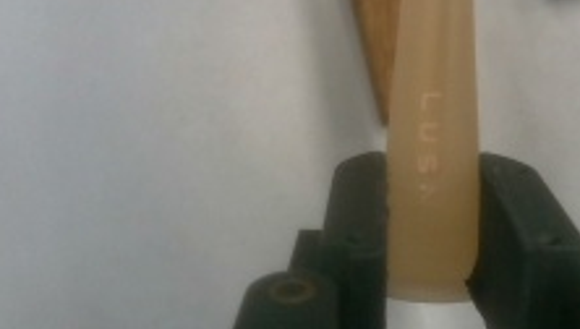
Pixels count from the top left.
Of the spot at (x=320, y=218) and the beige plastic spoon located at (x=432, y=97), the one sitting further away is the spot at (x=320, y=218).
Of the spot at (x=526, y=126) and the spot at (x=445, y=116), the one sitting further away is the spot at (x=526, y=126).
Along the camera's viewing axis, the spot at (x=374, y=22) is 0.146 m out.
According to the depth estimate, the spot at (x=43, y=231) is 0.156 m from the camera.
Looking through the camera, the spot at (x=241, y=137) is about 0.155 m away.
